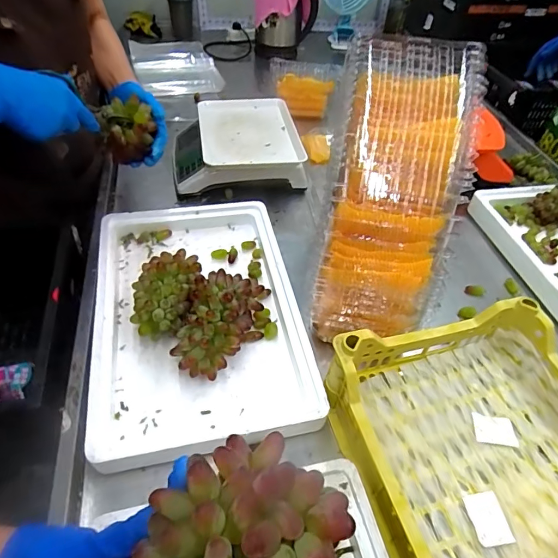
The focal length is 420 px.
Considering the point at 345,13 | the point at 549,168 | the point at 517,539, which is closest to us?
the point at 517,539

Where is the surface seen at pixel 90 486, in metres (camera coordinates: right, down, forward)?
(-0.223, 0.246, 0.494)

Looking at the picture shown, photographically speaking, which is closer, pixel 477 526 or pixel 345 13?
pixel 477 526

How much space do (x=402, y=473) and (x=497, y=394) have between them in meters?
0.184

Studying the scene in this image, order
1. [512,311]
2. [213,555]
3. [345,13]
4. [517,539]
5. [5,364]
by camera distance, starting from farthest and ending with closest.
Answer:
[345,13] > [5,364] > [512,311] > [517,539] > [213,555]

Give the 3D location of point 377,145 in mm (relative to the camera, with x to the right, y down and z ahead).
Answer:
(125, -170, 532)

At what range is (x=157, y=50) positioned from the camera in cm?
141.9

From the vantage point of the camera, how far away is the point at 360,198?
544 mm

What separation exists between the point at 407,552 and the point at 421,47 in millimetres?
612

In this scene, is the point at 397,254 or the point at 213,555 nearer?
the point at 213,555

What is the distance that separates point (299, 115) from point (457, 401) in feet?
2.844

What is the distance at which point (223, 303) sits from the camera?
581 mm

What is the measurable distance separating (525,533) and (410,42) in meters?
0.609

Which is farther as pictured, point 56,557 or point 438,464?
point 438,464

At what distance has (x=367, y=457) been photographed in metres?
0.492

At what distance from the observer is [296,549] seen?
249mm

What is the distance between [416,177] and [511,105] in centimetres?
94.6

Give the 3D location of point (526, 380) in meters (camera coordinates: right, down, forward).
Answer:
(0.347, 0.143, 0.587)

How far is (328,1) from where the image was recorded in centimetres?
139.7

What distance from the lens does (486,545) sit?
44.4 cm

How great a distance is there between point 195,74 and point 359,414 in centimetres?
119.8

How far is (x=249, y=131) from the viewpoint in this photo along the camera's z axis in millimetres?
948

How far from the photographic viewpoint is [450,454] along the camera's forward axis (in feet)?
1.671
